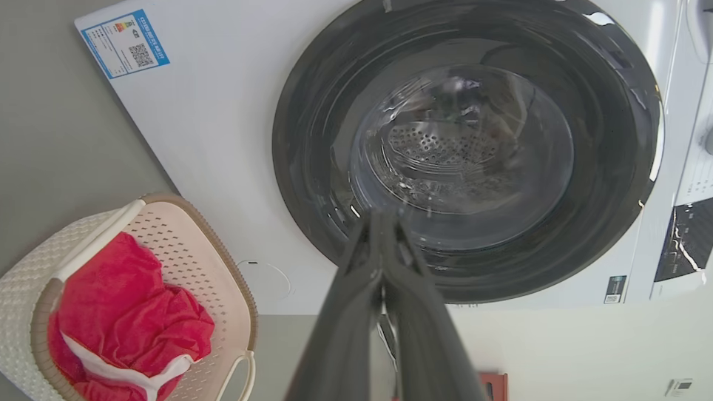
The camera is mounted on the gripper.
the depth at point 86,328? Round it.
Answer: 0.46 metres
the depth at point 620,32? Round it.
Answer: 0.34 metres
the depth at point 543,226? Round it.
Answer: 0.51 metres
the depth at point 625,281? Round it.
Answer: 0.56 metres
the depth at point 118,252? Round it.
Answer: 0.52 metres
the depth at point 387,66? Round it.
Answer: 0.42 metres
